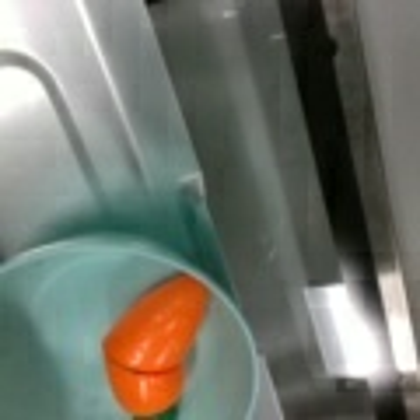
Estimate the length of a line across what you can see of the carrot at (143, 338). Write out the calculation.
Actual size ~ 3.4 cm
Opposite edges: (113, 329), (186, 352)
Size in pixels = sqrt((186 - 113)**2 + (352 - 329)**2) = 77 px
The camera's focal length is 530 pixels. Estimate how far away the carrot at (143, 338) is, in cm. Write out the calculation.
Depth = focal length * actual size / size in pixels = 530 * 3.4 / 77 = 23.4 cm
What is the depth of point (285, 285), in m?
0.313
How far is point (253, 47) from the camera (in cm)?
27.1
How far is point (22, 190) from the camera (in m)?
0.230
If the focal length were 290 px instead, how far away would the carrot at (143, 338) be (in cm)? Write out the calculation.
Depth = focal length * actual size / size in pixels = 290 * 3.4 / 77 = 12.8 cm
